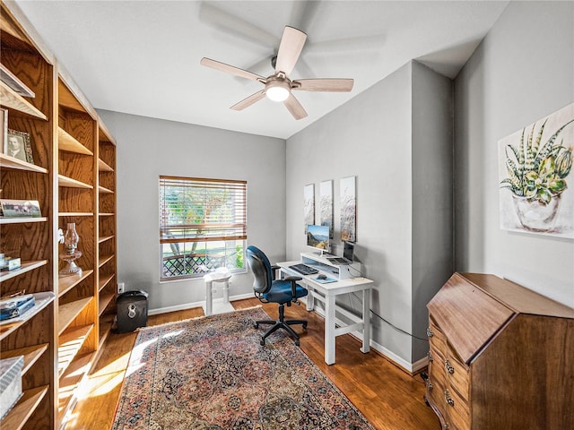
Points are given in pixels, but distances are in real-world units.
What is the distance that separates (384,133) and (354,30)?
96 centimetres

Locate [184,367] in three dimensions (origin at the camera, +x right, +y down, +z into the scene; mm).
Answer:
(-916, 1365, 2152)

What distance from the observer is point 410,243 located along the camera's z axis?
209 cm

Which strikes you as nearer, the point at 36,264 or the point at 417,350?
the point at 36,264

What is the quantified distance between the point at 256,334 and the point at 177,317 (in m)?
1.23

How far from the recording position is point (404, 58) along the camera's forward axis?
2051 millimetres

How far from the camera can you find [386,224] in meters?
2.35

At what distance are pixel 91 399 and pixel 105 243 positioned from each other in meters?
1.78

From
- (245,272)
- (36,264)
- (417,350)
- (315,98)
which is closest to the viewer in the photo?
(36,264)

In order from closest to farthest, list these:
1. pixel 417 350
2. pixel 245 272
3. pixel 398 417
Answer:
pixel 398 417 < pixel 417 350 < pixel 245 272

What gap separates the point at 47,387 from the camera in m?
1.34

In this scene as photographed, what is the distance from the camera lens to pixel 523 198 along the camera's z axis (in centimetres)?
145

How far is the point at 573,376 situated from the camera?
3.34 ft

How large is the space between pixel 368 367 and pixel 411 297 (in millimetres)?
754

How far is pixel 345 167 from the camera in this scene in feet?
9.52

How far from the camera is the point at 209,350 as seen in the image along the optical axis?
94.9 inches

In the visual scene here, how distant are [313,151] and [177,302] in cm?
293

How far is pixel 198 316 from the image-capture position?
323 centimetres

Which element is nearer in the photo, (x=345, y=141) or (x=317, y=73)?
(x=317, y=73)

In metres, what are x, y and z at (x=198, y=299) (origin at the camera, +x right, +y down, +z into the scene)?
(-1.31, 1.26, 3.57)

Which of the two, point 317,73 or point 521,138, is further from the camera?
point 317,73

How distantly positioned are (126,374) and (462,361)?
2.48 metres

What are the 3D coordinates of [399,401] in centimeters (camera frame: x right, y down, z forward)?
(83, 138, 178)
